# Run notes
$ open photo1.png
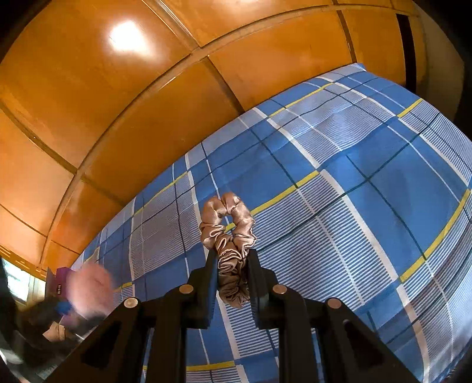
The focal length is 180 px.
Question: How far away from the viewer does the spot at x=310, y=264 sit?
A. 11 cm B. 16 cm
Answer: B.

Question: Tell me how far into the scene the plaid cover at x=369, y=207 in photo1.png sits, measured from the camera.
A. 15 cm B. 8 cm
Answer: A.

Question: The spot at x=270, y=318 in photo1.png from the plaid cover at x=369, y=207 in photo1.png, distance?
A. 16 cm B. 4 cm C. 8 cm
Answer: A.

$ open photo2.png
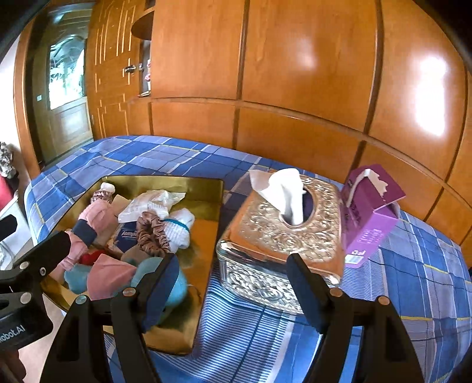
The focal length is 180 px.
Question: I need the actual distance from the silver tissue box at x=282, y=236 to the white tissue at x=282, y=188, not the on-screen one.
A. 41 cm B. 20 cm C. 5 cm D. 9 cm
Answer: C.

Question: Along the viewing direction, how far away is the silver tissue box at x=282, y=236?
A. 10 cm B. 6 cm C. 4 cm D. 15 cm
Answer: D.

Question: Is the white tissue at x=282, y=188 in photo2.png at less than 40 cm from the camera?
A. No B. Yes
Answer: B.

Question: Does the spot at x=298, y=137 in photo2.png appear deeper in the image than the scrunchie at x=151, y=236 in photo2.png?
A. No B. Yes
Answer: B.

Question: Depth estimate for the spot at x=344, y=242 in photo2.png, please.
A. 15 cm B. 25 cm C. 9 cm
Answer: A.

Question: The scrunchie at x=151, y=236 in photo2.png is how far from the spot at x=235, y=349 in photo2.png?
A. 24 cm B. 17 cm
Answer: B.

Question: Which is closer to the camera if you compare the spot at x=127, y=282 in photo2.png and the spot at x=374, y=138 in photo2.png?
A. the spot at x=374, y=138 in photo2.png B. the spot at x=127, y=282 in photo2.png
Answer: B.

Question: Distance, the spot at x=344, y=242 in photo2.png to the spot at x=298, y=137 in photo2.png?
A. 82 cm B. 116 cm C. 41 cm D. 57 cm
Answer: C.

